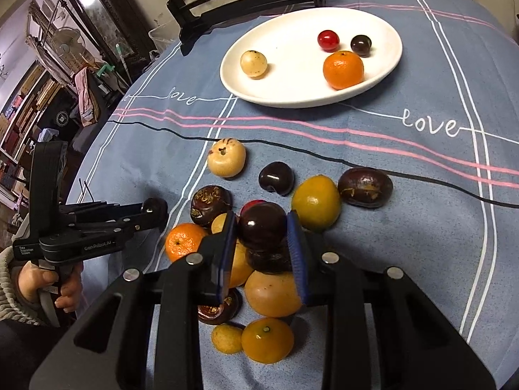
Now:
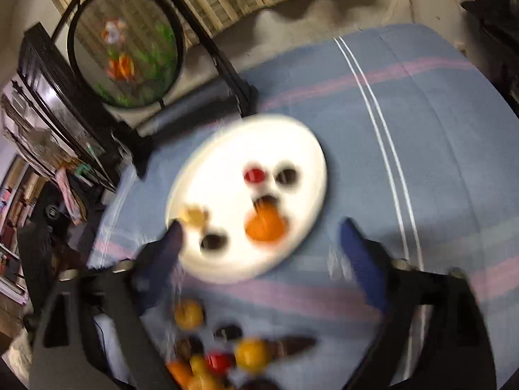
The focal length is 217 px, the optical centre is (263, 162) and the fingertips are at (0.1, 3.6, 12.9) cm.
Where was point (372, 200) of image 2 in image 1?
[438, 79]
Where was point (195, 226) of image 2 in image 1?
[255, 74]
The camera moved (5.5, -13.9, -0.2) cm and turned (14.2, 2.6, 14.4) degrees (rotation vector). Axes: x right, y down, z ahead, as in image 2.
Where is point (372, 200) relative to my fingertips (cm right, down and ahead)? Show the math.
Same point in image 1: (438, 79)
Lens distortion: too large to triangulate
Depth ≈ 21.6 cm
Right of the camera ≈ 12.0 cm
Down from the camera ≈ 4.2 cm
From the fingertips = (right, down, depth) - fingertips = (12.0, 4.2, 21.6) - (0.1, 3.6, 12.9) = (11.9, 0.6, 8.7) cm
Between the fingers? no
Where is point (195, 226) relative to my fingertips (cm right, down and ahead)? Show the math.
Same point in image 1: (255, 74)
Lens distortion: too large to triangulate
Depth ≈ 29.4 cm
Right of the camera ≈ -9.8 cm
Down from the camera ≈ 9.3 cm
From the fingertips = (right, down, depth) - fingertips = (-9.8, 9.3, 29.4) - (0.1, 3.6, 12.9) = (-9.9, 5.7, 16.5) cm
Between the fingers? no
